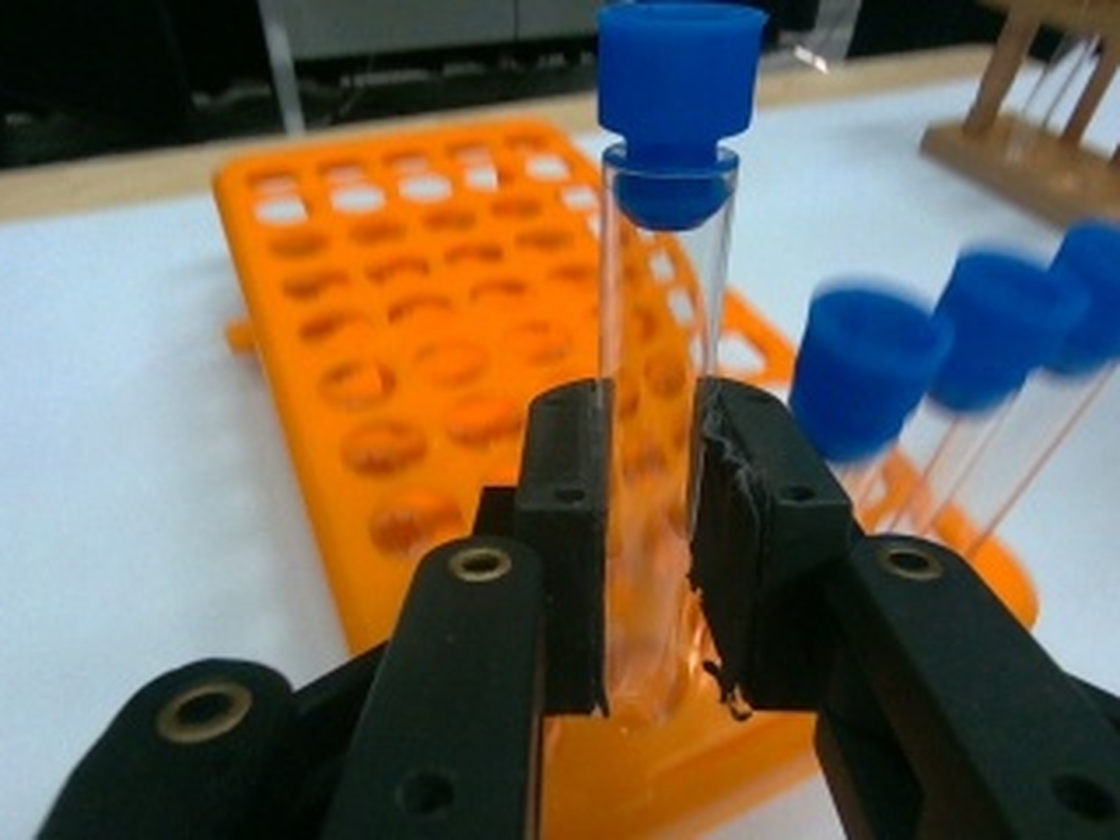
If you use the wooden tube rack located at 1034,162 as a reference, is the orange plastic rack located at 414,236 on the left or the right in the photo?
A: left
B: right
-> A
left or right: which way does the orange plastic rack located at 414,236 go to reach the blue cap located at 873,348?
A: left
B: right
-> B
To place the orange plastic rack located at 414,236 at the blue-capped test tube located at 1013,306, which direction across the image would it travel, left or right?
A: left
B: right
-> B
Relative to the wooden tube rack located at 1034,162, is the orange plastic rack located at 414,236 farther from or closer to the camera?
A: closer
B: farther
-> A
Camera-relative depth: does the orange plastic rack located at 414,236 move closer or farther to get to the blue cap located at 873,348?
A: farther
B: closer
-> B
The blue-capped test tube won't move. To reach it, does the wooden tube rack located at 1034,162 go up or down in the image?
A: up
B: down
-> B
